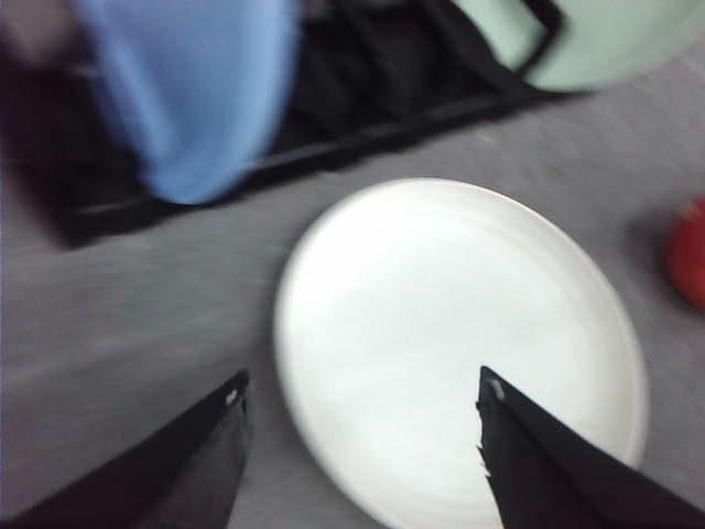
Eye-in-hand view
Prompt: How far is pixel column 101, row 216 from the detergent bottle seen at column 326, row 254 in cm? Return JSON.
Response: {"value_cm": null}

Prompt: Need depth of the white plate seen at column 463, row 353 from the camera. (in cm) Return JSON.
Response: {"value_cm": 29.5}

